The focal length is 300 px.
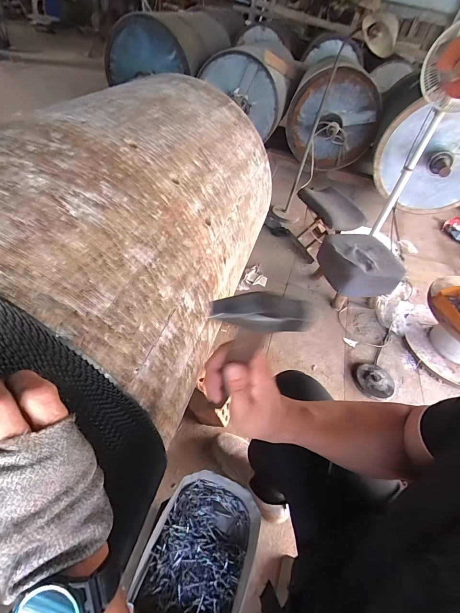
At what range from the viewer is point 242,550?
437 mm

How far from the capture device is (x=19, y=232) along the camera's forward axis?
0.334m

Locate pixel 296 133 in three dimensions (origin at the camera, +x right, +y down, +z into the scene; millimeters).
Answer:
(451, -1168, 2050)

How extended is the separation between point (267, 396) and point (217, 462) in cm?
63.0

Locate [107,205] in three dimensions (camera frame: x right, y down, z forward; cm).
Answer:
(-17.1, -14.0, 42.3)

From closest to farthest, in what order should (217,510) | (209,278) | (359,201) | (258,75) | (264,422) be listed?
(264,422) < (217,510) < (209,278) < (258,75) < (359,201)

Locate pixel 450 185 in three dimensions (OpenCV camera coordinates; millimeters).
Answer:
(1265, -698, 1746)

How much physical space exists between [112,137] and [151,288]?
0.944 ft

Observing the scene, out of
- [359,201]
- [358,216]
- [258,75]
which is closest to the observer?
[358,216]

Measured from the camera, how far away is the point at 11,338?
27.8cm

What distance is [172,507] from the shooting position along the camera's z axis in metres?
0.457

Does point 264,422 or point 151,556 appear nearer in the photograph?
point 264,422

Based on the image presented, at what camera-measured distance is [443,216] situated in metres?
2.058

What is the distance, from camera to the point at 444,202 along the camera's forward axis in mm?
1791

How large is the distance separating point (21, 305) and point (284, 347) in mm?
988

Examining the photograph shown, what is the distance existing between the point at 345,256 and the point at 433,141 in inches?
38.05

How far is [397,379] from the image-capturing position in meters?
1.158

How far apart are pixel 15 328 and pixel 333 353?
1115 mm

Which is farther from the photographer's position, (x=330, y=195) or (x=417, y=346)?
(x=330, y=195)

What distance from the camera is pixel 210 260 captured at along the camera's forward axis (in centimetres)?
57.5

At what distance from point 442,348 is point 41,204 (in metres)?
1.429

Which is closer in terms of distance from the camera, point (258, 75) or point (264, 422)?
point (264, 422)

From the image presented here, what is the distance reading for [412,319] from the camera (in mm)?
1356
